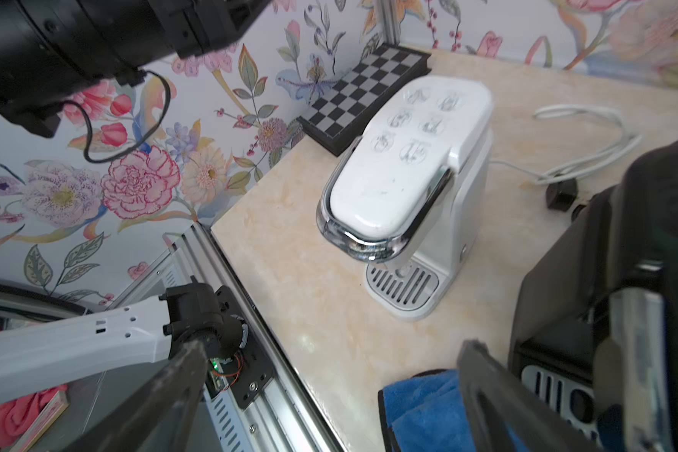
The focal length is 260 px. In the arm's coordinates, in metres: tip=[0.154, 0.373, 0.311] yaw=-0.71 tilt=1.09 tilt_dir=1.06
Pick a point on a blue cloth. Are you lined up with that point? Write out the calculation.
Blue cloth: at (420, 410)
Spot straight below the gripper: (412, 387)
Offset right in the image ≈ 0.008 m
Offset up in the image ≈ -0.020 m
Image right, in the arm's axes = (cos(yaw), sin(yaw)) = (cos(-0.71), sin(-0.71)) = (0.758, -0.652)
Image up, in the arm's axes = (-sin(yaw), cos(yaw)) = (0.652, 0.758)
Move = offset right * image right + offset up * image up = 0.008 * (0.758, -0.652) + (-0.020) * (0.652, 0.758) = (-0.007, -0.020) m
Goal = tip + move = (0.154, 0.373) + (-0.007, -0.020) = (0.147, 0.353) m
Distance to move = sqrt((-0.007)^2 + (-0.020)^2) = 0.021 m
Lined up (within 0.02 m)? 0.021 >= 0.02, so no
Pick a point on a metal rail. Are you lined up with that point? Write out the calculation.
Metal rail: at (251, 311)
Spot straight below the gripper: (412, 387)
Offset right in the image ≈ -0.270 m
Offset up in the image ≈ 0.110 m
Image right, in the arm's axes = (cos(yaw), sin(yaw)) = (cos(-0.71), sin(-0.71)) = (0.758, -0.652)
Image up, in the arm's axes = (-sin(yaw), cos(yaw)) = (0.652, 0.758)
Move = offset right * image right + offset up * image up = -0.270 * (0.758, -0.652) + 0.110 * (0.652, 0.758) = (-0.133, 0.259) m
Goal = tip + move = (0.154, 0.373) + (-0.133, 0.259) = (0.021, 0.632) m
Distance to move = sqrt((-0.133)^2 + 0.259^2) = 0.291 m
Lined up (within 0.02 m)? 0.291 >= 0.02, so no
